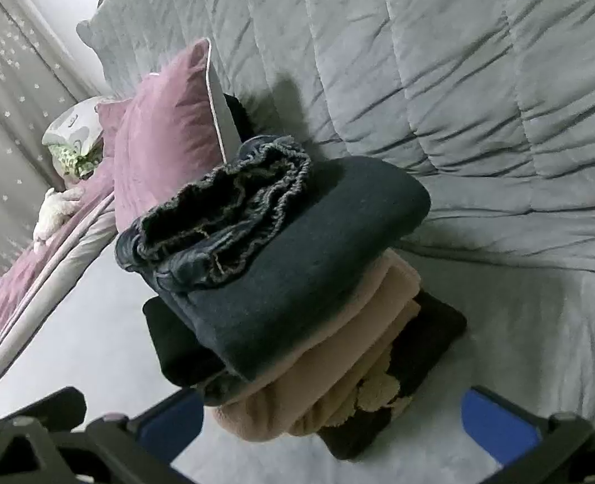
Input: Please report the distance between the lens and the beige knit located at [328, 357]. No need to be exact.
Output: 33 centimeters
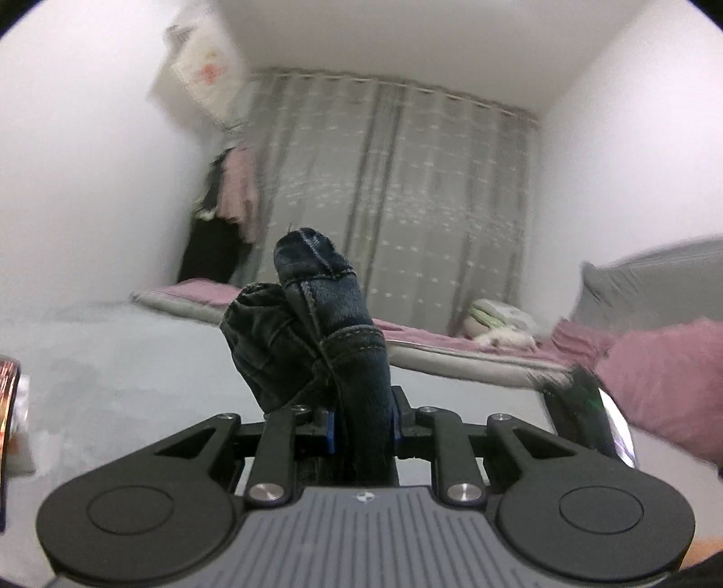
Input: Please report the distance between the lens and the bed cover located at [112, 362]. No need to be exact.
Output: 46 centimeters
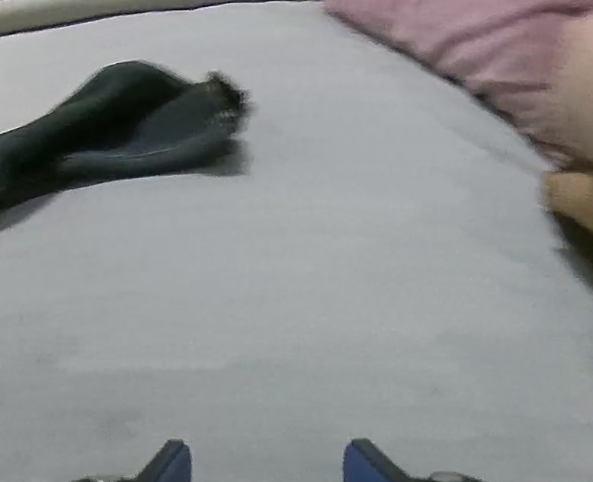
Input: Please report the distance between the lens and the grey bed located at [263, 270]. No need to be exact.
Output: 30 centimeters
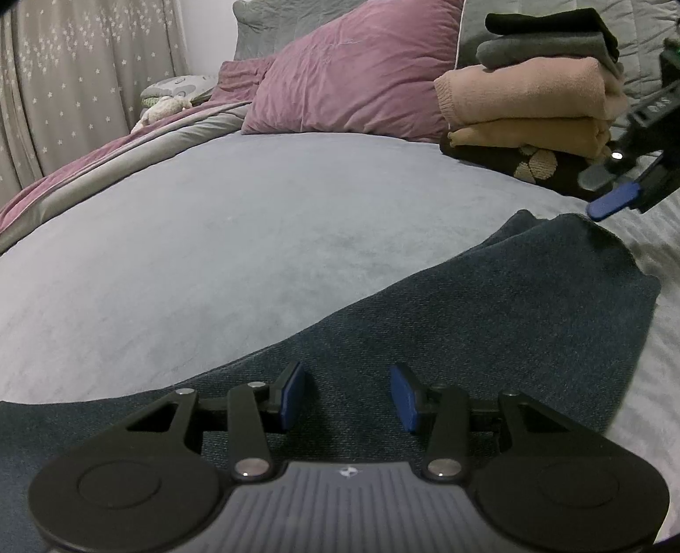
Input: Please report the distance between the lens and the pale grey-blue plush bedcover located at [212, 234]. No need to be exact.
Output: 36 centimeters
